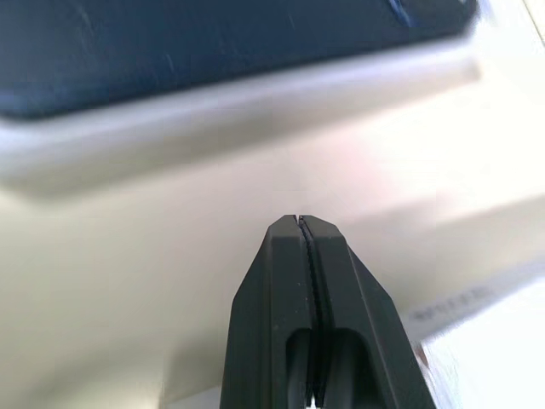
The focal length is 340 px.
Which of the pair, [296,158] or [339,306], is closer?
[339,306]

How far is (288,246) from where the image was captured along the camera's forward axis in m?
0.075

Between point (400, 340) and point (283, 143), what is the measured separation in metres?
0.072

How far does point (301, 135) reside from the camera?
0.115 m

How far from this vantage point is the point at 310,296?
0.065 m

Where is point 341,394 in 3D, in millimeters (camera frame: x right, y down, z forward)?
(14, 35, 61)

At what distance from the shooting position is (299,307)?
6.1 cm

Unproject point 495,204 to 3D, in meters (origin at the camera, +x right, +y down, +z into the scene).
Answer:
(0.087, 0.000, 0.128)

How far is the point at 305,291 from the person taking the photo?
6.4 cm

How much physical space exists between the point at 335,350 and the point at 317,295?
1.1 centimetres

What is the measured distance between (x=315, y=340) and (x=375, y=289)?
0.058ft

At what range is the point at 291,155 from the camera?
0.113 metres

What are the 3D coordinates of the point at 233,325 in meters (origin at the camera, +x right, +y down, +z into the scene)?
(-0.006, 0.023, 0.062)

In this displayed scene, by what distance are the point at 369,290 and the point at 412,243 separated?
49mm

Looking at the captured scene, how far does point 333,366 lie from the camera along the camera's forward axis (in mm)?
61

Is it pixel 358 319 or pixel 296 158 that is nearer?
pixel 358 319

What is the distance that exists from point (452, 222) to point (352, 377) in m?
0.080

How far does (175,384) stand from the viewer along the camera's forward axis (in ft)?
0.275

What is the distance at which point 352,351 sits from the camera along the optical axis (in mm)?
58
